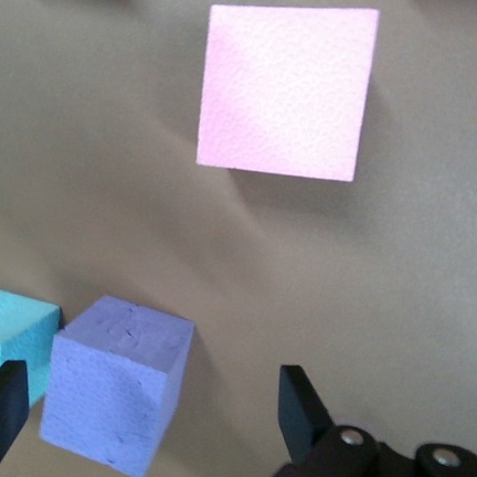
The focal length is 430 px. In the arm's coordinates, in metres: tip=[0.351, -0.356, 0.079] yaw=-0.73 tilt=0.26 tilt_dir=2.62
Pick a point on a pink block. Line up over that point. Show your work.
Pink block: at (286, 70)
Going straight down, the gripper lands at: (202, 310)
Offset right in the image ≈ 0.048 m
Offset up in the image ≈ 0.116 m
Image right, in the arm's axes = (cos(yaw), sin(yaw)) = (cos(-0.73), sin(-0.73)) = (0.745, -0.667)
Image up, in the arm's axes = (-sin(yaw), cos(yaw)) = (0.667, 0.745)
Move = offset right × image right + offset up × image up = 0.048 × (0.745, -0.667) + 0.116 × (0.667, 0.745) = (0.113, 0.054) m
Target = tip + move = (0.351, -0.356) + (0.113, 0.054) = (0.464, -0.302) m
Distance to move = √(0.113² + 0.054²) = 0.125 m
Lined up already (within 0.02 m)? 0.125 ≥ 0.02, so no
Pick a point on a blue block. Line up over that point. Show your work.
Blue block: at (117, 362)
Going straight down, the gripper lands at: (202, 310)
Offset right in the image ≈ -0.027 m
Offset up in the image ≈ -0.007 m
Image right, in the arm's axes = (cos(yaw), sin(yaw)) = (cos(-0.73), sin(-0.73)) = (0.745, -0.667)
Image up, in the arm's axes = (-sin(yaw), cos(yaw)) = (0.667, 0.745)
Move = offset right × image right + offset up × image up = -0.027 × (0.745, -0.667) + (-0.007) × (0.667, 0.745) = (-0.025, 0.013) m
Target = tip + move = (0.351, -0.356) + (-0.025, 0.013) = (0.326, -0.343) m
Distance to move = √((-0.025)² + 0.013²) = 0.028 m
Lined up already (within 0.02 m)? 0.028 ≥ 0.02, so no
